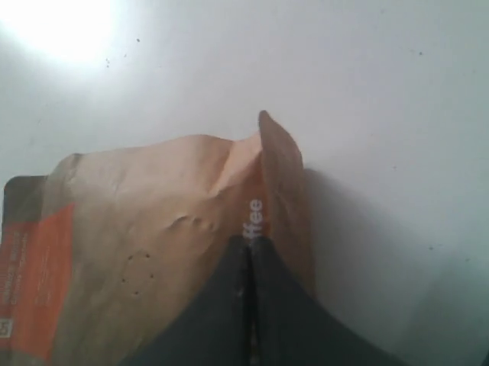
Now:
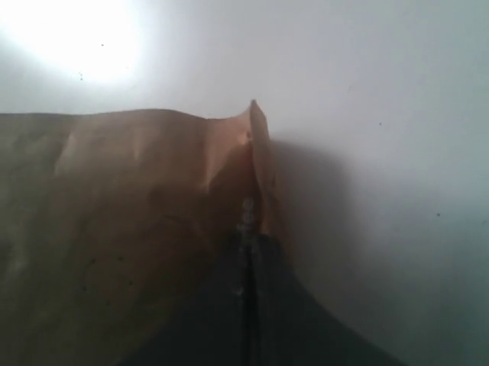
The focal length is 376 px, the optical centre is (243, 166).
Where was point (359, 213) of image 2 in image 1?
[370, 265]
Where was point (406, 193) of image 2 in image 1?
[408, 255]
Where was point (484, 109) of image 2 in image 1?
[469, 205]
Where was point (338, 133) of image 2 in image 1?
[359, 201]
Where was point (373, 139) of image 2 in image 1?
[387, 211]
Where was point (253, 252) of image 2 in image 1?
on the gripper
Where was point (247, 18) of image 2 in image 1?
[295, 98]
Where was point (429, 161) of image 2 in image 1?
[427, 235]
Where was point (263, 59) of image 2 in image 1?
[304, 131]
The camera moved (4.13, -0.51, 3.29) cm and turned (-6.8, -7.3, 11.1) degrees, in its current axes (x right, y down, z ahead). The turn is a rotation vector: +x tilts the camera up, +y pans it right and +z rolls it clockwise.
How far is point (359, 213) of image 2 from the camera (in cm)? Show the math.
In image 1: (370, 265)
Lens distortion: small
Without the rotation = (370, 265) rotated by (6.8, 7.3, -11.1) degrees = (436, 191)
Disparity in x = 436 - 359 = 77 px
Pixels from centre = 436 - 243 = 193 px
Depth = (focal length * move right - pixels from centre * move ahead) / disparity = (376 * 4.13 - 193 * 3.29) / 77 = (1552.88 - 634.97) / 77 = 917.91 / 77 = 11.9 cm
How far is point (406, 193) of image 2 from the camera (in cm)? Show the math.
In image 1: (408, 255)
Lens distortion: small
Without the rotation = (408, 255) rotated by (6.8, 7.3, -11.1) degrees = (476, 174)
Disparity in x = 476 - 406 = 70 px
Pixels from centre = 476 - 243 = 233 px
Depth = (focal length * move right - pixels from centre * move ahead) / disparity = (376 * 4.13 - 233 * 3.29) / 70 = (1552.88 - 766.57) / 70 = 786.31 / 70 = 11.2 cm
